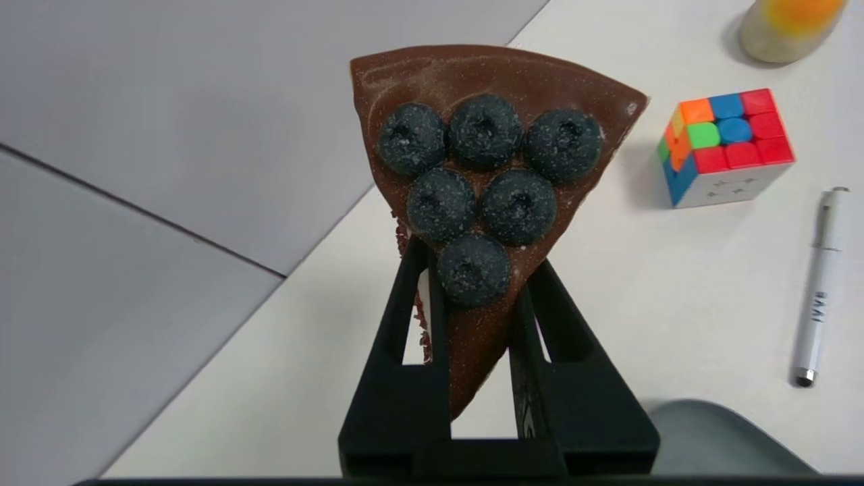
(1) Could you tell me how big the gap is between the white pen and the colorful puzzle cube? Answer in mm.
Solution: 40
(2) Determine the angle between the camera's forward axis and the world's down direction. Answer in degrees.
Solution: 24
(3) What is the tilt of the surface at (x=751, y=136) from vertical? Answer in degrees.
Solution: 88
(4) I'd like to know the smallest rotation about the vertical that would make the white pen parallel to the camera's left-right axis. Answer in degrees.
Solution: 69
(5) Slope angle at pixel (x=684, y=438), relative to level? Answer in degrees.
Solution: 7
